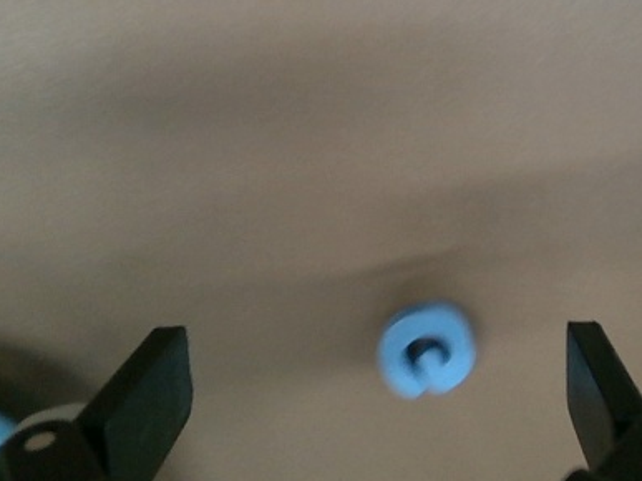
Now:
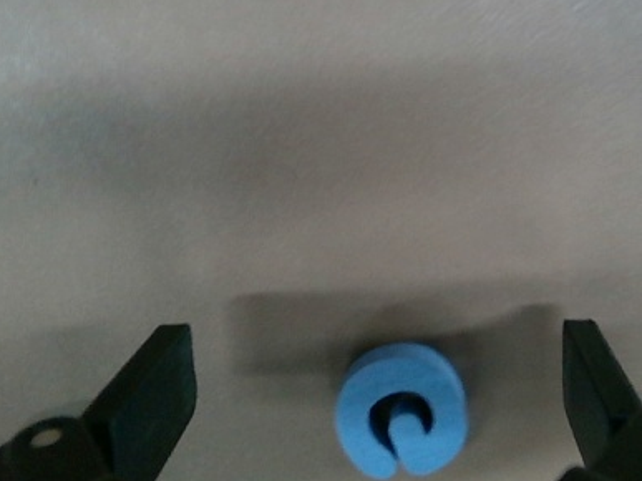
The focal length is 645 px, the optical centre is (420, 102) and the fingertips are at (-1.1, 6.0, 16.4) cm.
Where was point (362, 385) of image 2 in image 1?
[397, 335]
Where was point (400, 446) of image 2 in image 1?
[425, 374]
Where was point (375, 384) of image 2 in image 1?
[406, 333]
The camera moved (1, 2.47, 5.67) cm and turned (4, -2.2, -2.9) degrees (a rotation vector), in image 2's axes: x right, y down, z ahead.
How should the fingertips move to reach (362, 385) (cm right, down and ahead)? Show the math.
Match in image 1: (397, 335)
Lens distortion: small
Corrected for the turn = (397, 335) rotated by (-4, 2.2, 2.9) degrees = (408, 386)
Parallax in x = 408 - 362 = 46 px
Pixels from centre = 408 - 420 = -12 px
Depth = (focal length * move right - pixels from centre * move ahead) / parallax = (645 * 1 - (-12) * 5.67) / 46 = (645 - (-68.04)) / 46 = 713.04 / 46 = 15.5 cm
Right of the camera = (x - centre x) * depth / focal length = (362 - 420) * 15.5 / 645 = -1.4 cm
Down from the camera = (y - centre y) * depth / focal length = (385 - 102) * 15.5 / 645 = 6.8 cm
Offset = (right, down, depth) - fingertips = (-1.4, 6.8, 15.5) - (-1.1, 6.0, 16.4) = (-0.3, 0.8, -0.9) cm
Between the fingers? yes
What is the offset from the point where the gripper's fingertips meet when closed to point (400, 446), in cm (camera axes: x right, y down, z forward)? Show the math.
Match in image 1: (425, 374)
Lens distortion: small
Corrected for the turn = (425, 374) rotated by (-4, 2.2, 2.9) degrees = (435, 429)
Parallax in x = 435 - 400 = 35 px
Pixels from centre = 435 - 420 = 15 px
Depth = (focal length * move right - pixels from centre * move ahead) / parallax = (645 * 1 - 15 * 5.67) / 35 = (645 - 85.05) / 35 = 559.95 / 35 = 16.0 cm
Right of the camera = (x - centre x) * depth / focal length = (400 - 420) * 16.0 / 645 = -0.5 cm
Down from the camera = (y - centre y) * depth / focal length = (446 - 102) * 16.0 / 645 = 8.5 cm
Offset = (right, down, depth) - fingertips = (-0.5, 8.5, 16.0) - (-1.1, 6.0, 16.4) = (0.6, 2.5, -0.4) cm
Between the fingers? no
